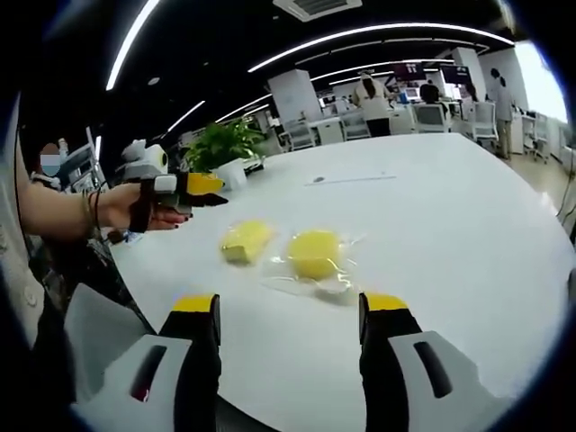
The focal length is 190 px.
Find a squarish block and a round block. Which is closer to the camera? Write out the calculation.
Squarish block: at (244, 242), depth ≈ 34.7 cm
Round block: at (315, 253), depth ≈ 26.6 cm
Compare the depths: 26.6 < 34.7
Closer: round block
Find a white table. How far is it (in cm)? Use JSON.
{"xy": [449, 207], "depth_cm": 27.7}
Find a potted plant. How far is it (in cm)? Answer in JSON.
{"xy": [228, 149], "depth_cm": 76.8}
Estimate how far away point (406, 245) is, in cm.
25.5
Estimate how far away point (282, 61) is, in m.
4.010
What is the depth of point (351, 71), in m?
4.644
